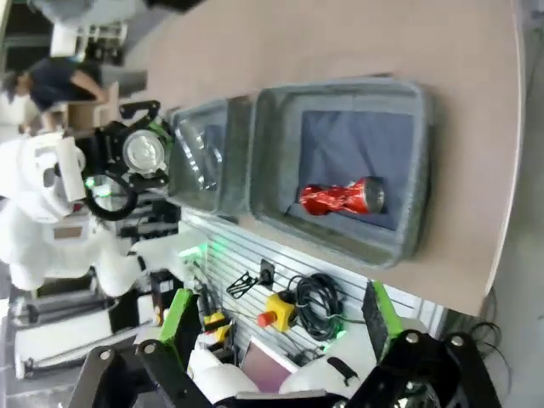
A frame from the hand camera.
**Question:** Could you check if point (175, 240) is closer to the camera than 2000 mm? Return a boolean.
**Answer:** True

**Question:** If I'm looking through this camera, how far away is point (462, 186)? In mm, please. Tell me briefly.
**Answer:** The distance from the camera to point (462, 186) is 338 mm.

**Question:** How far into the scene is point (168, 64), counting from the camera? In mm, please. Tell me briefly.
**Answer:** Relative to the camera, point (168, 64) sits at a depth of 938 mm.

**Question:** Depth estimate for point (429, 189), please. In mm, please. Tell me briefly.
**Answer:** Along the camera's viewing axis, point (429, 189) is 366 mm out.

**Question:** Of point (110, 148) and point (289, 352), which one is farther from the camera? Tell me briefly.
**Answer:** Of point (289, 352) and point (110, 148), the more distant from the viewpoint is point (289, 352).

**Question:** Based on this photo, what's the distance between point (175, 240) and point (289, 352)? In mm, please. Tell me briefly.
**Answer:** distance from point (175, 240) to point (289, 352) is roughly 592 mm

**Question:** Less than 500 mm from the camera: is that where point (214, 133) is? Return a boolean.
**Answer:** False

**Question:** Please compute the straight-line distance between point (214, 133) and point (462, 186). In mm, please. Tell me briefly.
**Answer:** The segment joining point (214, 133) and point (462, 186) has a length of 582 mm.

